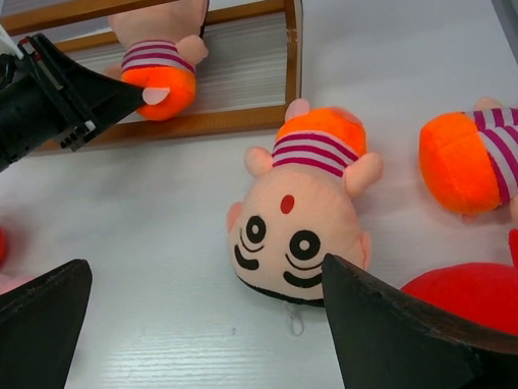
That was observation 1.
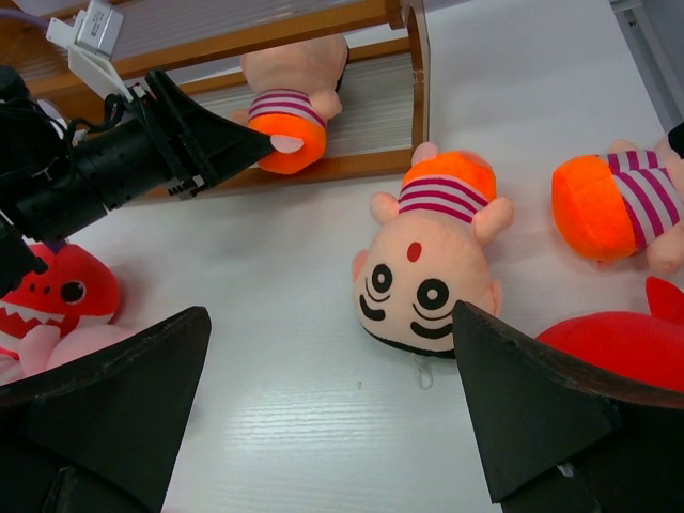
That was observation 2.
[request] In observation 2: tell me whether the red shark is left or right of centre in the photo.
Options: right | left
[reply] left
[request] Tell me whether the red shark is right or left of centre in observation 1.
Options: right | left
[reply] right
